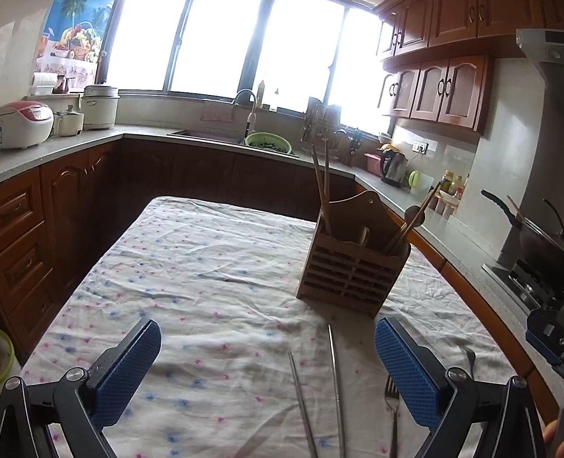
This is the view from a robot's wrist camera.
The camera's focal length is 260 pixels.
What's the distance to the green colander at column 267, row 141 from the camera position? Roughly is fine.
1.8 metres
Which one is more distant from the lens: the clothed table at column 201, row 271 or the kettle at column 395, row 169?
the kettle
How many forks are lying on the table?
One
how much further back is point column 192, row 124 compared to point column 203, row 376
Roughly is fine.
1.6 metres
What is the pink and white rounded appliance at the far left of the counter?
A rice cooker
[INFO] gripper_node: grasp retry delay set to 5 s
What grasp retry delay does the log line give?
The grasp retry delay is set to 5 s.
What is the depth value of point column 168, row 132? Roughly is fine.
1.5 metres
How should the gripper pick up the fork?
By its dark handle, not the tines
